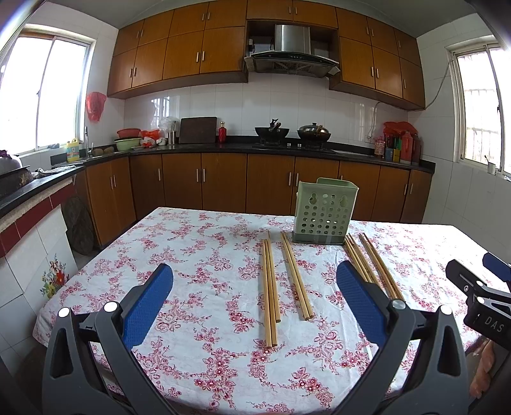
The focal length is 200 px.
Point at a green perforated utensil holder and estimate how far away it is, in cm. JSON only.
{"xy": [325, 203], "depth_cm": 39.9}
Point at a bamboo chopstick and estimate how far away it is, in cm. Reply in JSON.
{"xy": [265, 270], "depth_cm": 33.4}
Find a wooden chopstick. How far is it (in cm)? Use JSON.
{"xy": [291, 262], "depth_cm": 35.6}
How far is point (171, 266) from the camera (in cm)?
32.9
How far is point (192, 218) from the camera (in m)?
0.536
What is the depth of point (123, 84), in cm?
147.6
